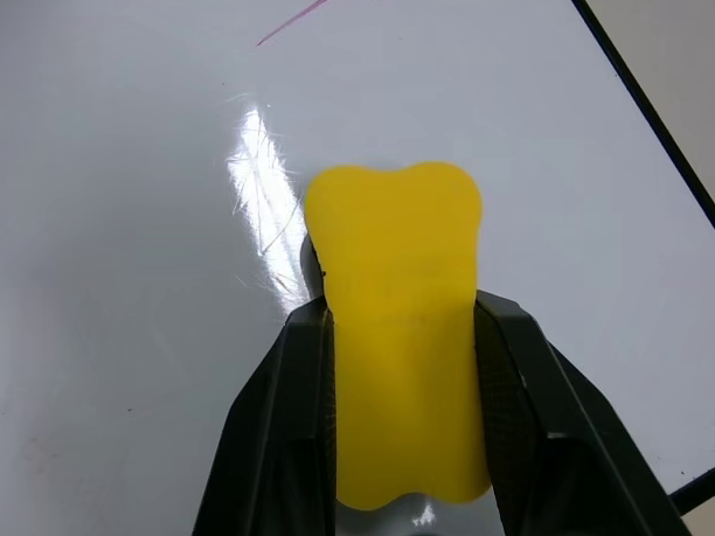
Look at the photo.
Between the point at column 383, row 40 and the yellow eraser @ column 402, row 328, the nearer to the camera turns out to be the yellow eraser @ column 402, row 328.
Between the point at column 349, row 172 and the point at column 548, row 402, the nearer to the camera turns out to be the point at column 548, row 402.
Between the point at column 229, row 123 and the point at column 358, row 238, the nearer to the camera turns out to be the point at column 358, row 238.
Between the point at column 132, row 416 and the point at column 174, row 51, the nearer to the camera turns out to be the point at column 132, row 416.
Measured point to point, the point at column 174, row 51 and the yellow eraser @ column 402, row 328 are 9.5 cm apart.
